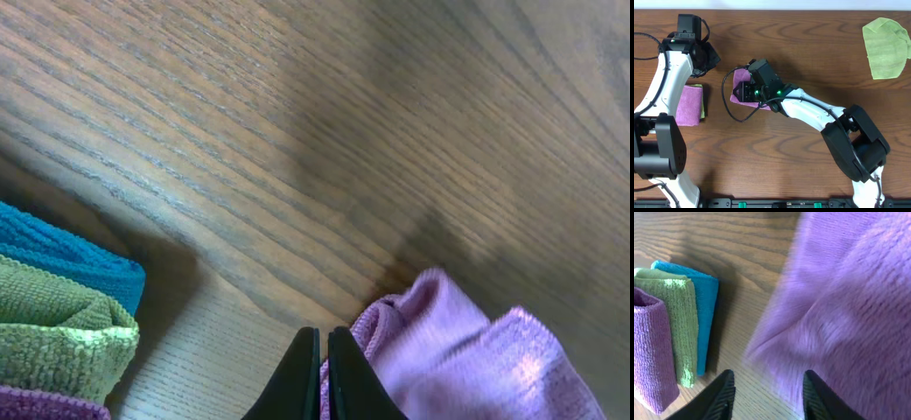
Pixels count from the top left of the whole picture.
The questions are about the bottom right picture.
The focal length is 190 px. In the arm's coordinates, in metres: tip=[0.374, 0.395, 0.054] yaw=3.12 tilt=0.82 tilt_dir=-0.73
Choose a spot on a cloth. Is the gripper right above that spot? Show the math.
Cloth: at (873, 298)
Going straight down, the gripper lands at: (815, 366)
Offset right in the picture ≈ 0.039 m
Offset up in the picture ≈ 0.047 m
Picture right, in the arm's axes = (cos(yaw), sin(yaw)) = (cos(3.12), sin(3.12)) = (-1.000, 0.022)
Picture up, in the arm's axes = (-sin(yaw), cos(yaw)) = (-0.022, -1.000)
Move = offset right * picture right + offset up * picture up = 0.039 * (-1.000, 0.022) + 0.047 * (-0.022, -1.000) = (-0.040, -0.046) m
Goal = tip + move = (0.374, 0.395) + (-0.040, -0.046) = (0.334, 0.349) m
Distance to move = sqrt((-0.040)^2 + (-0.046)^2) = 0.061 m
Lined up (within 0.02 m)? 0.061 >= 0.02, so no
